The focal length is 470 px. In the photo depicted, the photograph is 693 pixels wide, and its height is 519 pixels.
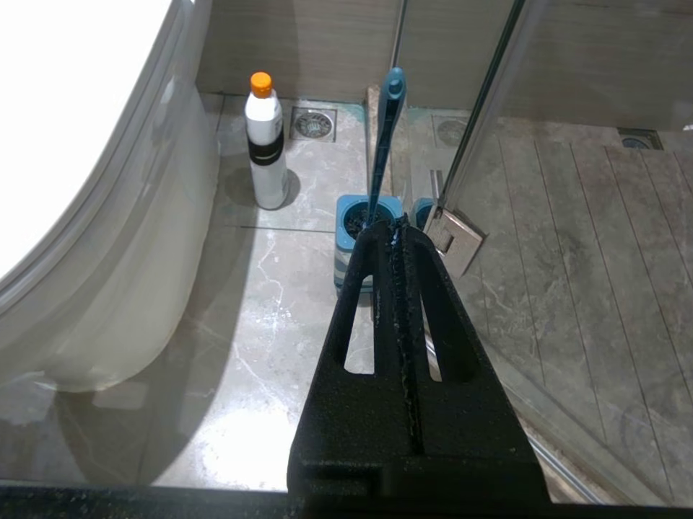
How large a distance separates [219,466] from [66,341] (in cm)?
31.0

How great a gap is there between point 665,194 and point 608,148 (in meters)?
0.063

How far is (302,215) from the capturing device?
2.983 ft

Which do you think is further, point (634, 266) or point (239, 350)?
point (239, 350)

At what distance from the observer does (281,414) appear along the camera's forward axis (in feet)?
2.339

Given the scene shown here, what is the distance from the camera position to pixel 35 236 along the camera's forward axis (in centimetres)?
35.1

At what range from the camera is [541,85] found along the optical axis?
1.161 feet

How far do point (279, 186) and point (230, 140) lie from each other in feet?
0.711

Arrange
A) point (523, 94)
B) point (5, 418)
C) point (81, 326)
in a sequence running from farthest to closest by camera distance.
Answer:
point (5, 418) → point (81, 326) → point (523, 94)

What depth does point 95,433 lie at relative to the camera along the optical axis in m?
0.685

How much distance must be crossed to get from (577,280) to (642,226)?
8.7cm

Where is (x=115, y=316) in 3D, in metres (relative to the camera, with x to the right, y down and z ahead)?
(-0.292, 0.071, 0.582)

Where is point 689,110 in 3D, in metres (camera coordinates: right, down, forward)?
(0.235, -0.102, 0.317)

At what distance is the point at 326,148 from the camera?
3.296ft

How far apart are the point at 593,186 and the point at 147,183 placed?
17.06 inches

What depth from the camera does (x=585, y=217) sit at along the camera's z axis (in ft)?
1.335

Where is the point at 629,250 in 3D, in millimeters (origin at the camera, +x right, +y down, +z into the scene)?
(251, -8, 411)

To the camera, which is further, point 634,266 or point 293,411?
point 293,411

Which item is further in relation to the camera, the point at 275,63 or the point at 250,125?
the point at 275,63

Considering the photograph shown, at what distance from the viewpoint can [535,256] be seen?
1.545 feet

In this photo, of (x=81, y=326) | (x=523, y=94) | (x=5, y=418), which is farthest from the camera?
(x=5, y=418)

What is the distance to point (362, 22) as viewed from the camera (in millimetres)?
912

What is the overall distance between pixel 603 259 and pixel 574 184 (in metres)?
0.086
